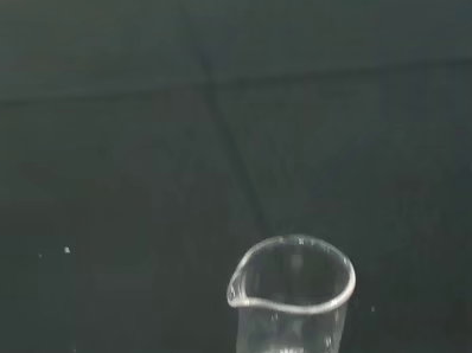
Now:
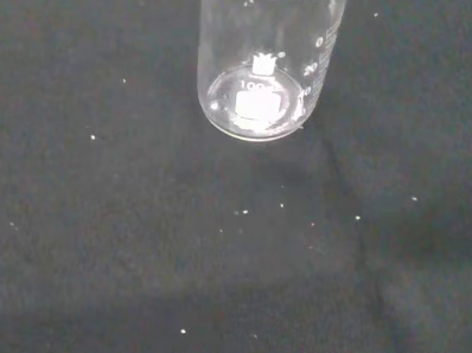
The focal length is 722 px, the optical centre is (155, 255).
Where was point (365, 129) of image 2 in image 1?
out of view
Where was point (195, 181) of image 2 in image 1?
out of view
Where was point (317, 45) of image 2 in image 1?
[327, 344]
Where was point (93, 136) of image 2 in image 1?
out of view
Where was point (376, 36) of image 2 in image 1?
[374, 324]
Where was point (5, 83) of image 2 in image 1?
out of view
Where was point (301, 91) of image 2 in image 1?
out of view
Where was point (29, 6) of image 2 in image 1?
[103, 301]
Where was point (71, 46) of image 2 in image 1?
[136, 333]
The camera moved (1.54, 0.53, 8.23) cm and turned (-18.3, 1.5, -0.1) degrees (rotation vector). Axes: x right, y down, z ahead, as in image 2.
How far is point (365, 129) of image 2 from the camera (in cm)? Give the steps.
Match in image 1: out of view, so can't triangulate
Depth by eye ≈ 29.7 cm
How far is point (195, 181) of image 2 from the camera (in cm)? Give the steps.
Match in image 1: out of view, so can't triangulate
Depth by eye ≈ 28.4 cm
